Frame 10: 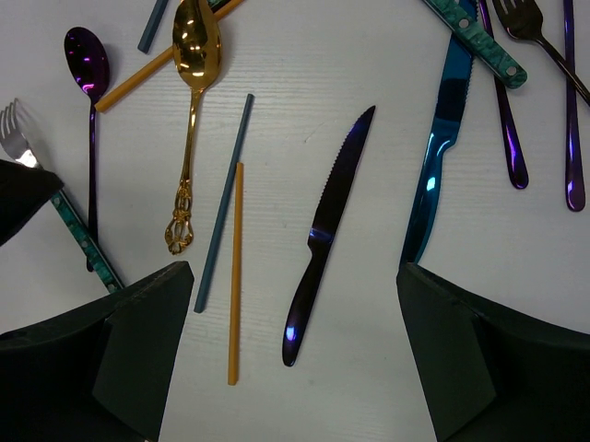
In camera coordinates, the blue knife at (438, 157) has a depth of 26.1 cm.
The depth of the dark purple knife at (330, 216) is 28.1 cm.
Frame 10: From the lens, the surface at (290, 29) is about 27.9 cm away.
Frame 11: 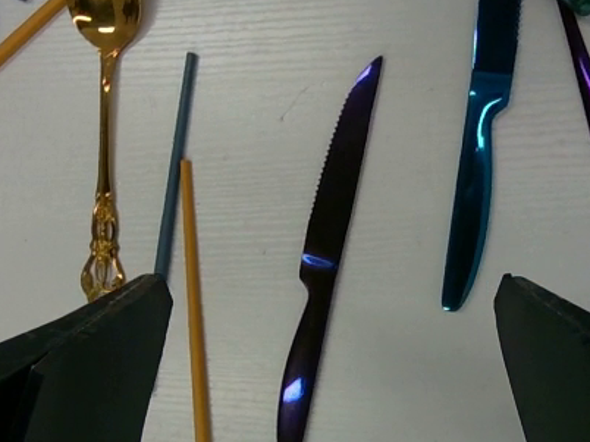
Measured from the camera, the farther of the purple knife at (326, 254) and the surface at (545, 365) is the purple knife at (326, 254).
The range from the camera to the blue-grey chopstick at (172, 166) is 30.4 cm.
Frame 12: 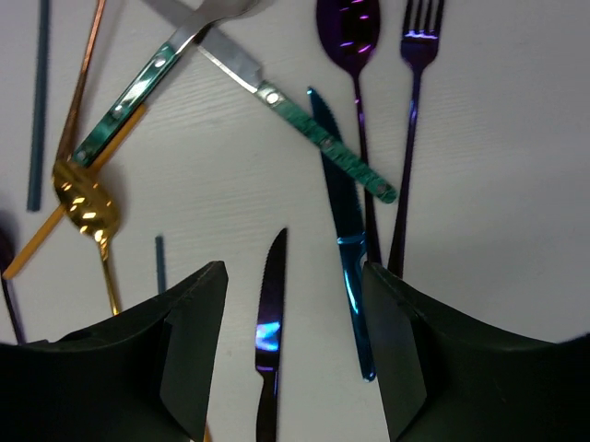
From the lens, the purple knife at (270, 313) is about 27.4 cm away.
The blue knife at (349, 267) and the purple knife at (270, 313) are 6.9 cm apart.
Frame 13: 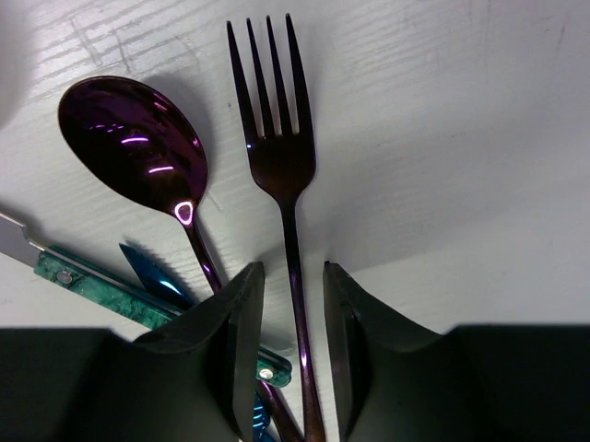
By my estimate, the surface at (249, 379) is 9.9 cm from the camera.
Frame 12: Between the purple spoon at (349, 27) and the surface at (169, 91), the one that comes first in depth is the purple spoon at (349, 27).
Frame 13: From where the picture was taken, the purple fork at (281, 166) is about 12.5 cm away.
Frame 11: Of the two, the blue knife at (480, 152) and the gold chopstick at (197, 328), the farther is the gold chopstick.
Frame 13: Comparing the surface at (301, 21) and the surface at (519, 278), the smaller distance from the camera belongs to the surface at (301, 21).
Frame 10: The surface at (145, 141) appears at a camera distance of 31.1 cm.
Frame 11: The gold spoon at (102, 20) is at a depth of 29.0 cm.
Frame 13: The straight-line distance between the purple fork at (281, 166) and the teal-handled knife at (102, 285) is 8.5 cm.
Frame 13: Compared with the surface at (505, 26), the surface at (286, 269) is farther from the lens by 3.9 cm.
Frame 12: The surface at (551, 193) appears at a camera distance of 23.3 cm.
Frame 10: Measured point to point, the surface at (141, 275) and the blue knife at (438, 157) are 26.4 cm apart.
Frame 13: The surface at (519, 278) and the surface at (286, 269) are 9.6 cm apart.
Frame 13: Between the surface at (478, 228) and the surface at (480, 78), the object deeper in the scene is the surface at (478, 228).
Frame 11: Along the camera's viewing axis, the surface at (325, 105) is 28.5 cm out.
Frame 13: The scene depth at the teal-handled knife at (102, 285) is 14.2 cm.
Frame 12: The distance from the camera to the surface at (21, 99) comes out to 26.6 cm.
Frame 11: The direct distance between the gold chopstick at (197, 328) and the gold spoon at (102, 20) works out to 16.4 cm.
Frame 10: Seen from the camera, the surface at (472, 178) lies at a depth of 26.1 cm.
